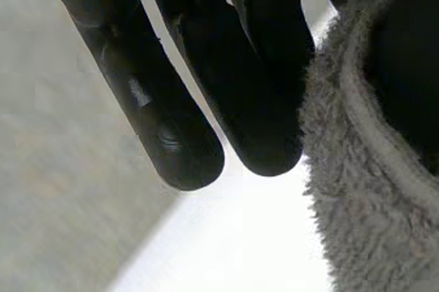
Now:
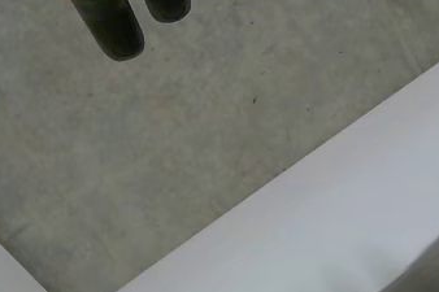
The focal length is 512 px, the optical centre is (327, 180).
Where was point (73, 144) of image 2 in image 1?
out of view
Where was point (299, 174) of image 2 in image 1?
[193, 200]
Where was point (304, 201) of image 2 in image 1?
[205, 229]
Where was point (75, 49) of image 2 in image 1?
out of view
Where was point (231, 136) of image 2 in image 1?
[117, 184]
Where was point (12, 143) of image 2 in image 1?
out of view
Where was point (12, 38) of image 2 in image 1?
out of view
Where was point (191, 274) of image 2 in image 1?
out of view
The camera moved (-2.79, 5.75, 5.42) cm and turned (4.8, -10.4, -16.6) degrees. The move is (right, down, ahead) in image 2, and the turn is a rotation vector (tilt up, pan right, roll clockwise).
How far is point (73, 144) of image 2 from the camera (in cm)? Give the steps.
Match in image 1: out of view, so can't triangulate
Estimated depth ≈ 62.9 cm
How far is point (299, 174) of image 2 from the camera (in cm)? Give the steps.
Match in image 1: (193, 200)
Lens distortion: small
Corrected for the turn = (193, 200) rotated by (-4.8, 10.4, 16.6) degrees = (281, 216)
Parallax in y = 216 − 174 = 42 px
Pixels from centre = 216 − 180 = 36 px
Depth = (focal length × move down − pixels from centre × move ahead) / parallax = (512 × 5.75 − 36 × 5.42) / 42 = (2944 − 195.12) / 42 = 2748.88 / 42 = 65.4 cm
